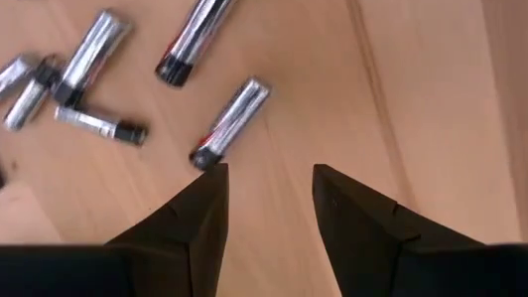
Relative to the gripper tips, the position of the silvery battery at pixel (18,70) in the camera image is higher.
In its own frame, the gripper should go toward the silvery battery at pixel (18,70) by 4.6 inches to the left and 1.1 inches up.
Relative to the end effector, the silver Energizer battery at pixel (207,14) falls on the left.
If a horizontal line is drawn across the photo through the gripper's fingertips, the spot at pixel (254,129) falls above it.
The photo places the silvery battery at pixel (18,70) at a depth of 5.8 inches.
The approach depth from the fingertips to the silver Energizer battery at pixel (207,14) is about 1.5 inches.
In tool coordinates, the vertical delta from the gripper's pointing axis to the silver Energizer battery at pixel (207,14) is 2.0 inches up.
